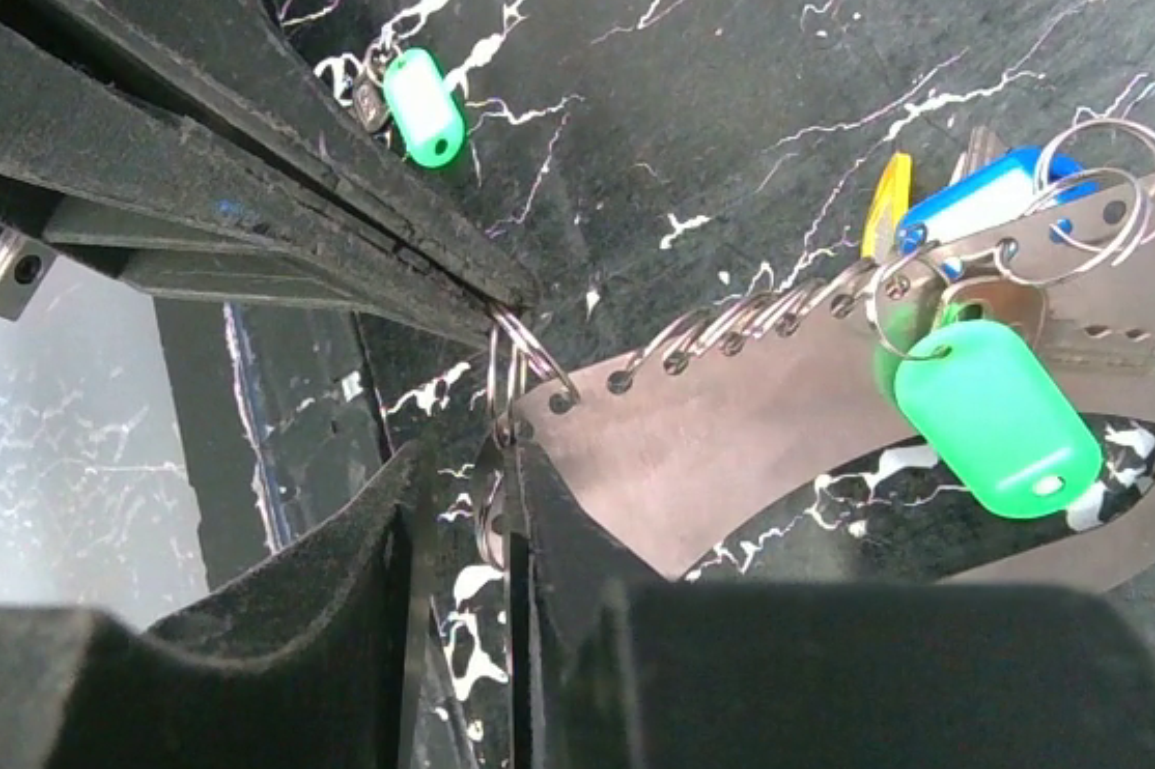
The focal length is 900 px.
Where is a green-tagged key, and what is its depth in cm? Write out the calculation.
Position in the image: (983, 401)
Endpoints: (945, 462), (1049, 377)
Size in the image = sqrt((1049 - 945)**2 + (462 - 377)**2) = 134 px
Actual size ~ 2.2 cm
Depth = focal length * actual size / size in the image = 900 * 2.2 / 134 = 14.8 cm
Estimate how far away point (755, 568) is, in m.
0.23
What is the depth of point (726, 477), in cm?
16.5
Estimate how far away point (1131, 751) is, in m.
0.03
